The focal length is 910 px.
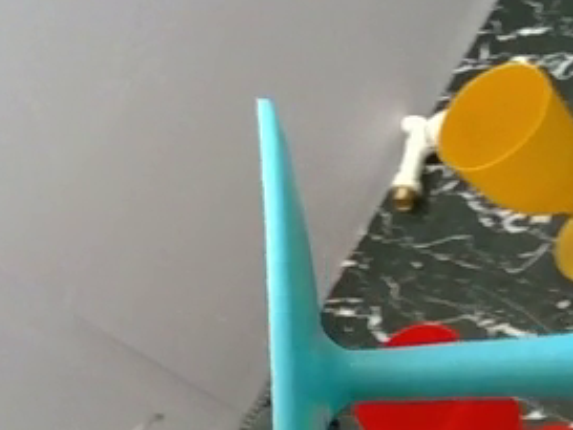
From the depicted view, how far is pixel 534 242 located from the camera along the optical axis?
738mm

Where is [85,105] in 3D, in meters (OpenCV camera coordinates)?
(-0.157, -0.083, 0.732)

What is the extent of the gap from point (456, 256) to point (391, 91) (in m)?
0.197

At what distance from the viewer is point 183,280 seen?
2.619 feet

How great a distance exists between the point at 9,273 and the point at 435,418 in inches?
13.94

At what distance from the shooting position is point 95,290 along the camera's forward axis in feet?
2.475

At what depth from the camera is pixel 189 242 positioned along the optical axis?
2.615 ft

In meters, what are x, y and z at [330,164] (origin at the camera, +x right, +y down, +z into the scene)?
(0.043, -0.046, 0.870)

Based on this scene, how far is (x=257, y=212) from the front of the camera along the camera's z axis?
0.832 m

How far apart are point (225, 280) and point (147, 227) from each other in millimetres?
92

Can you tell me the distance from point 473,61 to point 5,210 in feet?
1.562

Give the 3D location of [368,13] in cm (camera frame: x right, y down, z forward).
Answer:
(7.8, -18.5, 87.2)

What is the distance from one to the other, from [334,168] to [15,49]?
312mm

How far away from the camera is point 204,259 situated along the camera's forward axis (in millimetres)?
809

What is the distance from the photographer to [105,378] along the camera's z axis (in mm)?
769

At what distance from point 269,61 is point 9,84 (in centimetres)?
22.9

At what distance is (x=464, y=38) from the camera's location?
0.943 meters

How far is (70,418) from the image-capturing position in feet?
2.482
